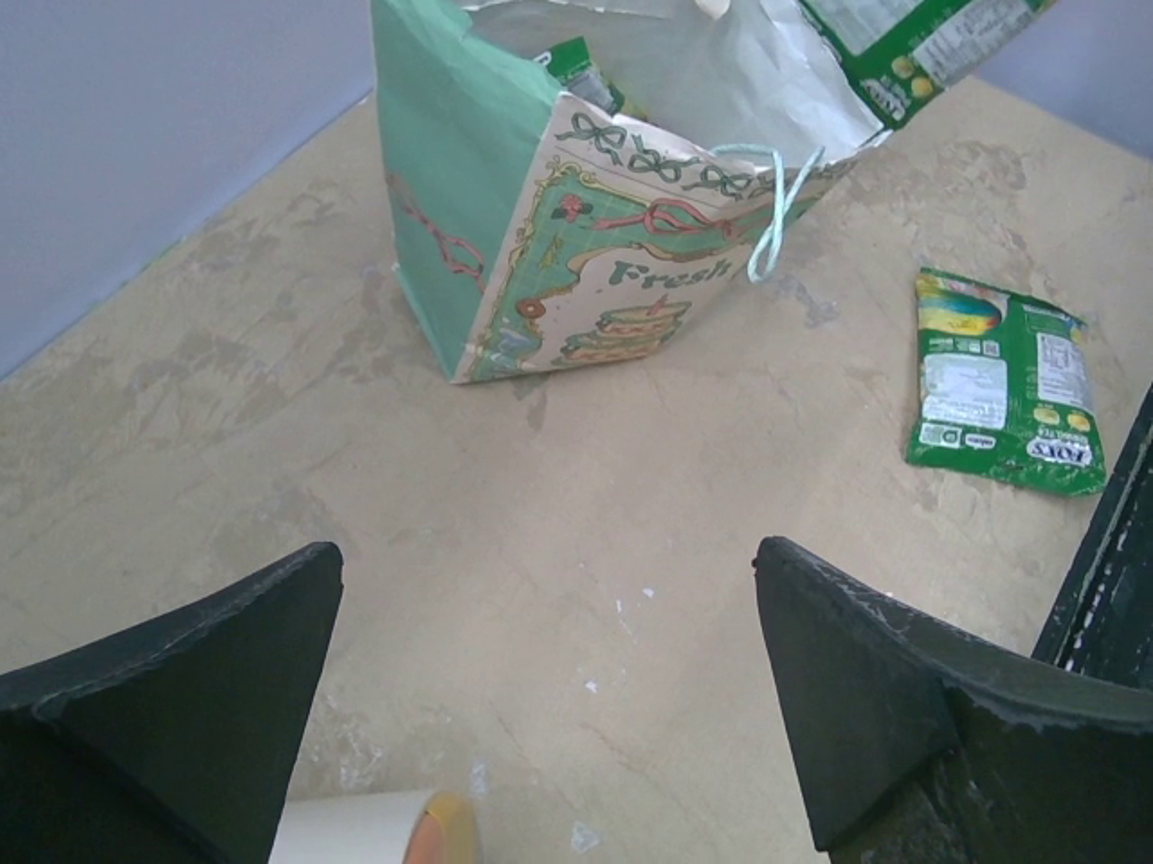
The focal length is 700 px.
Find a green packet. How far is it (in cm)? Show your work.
Position in the image: (1006, 404)
Opposite edges: (921, 377), (1089, 386)
Size in pixels = √((1089 − 921)² + (386 − 377)²) = 168 px
Real size ≈ 12.2 cm
Depth = focal length × real size / size in pixels = 700 × 12.2 / 168 = 50.8 cm
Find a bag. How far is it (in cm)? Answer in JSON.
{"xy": [566, 233], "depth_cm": 37.4}
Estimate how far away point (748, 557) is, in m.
0.484
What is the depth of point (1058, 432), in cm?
50.2
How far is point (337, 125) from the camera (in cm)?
63.2
